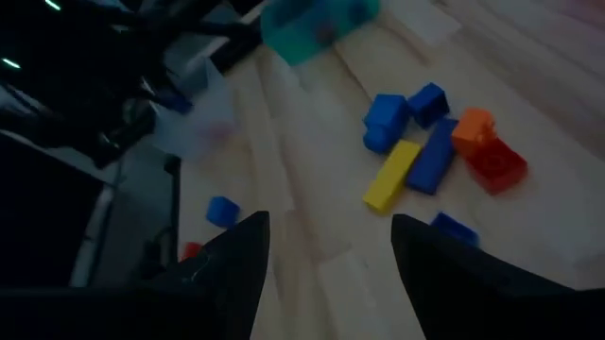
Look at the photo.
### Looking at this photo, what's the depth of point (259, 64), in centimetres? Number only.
58.2

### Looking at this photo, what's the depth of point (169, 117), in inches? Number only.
21.7

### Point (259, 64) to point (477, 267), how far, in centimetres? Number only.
57.6

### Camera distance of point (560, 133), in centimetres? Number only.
24.7

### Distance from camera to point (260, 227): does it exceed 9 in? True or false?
false

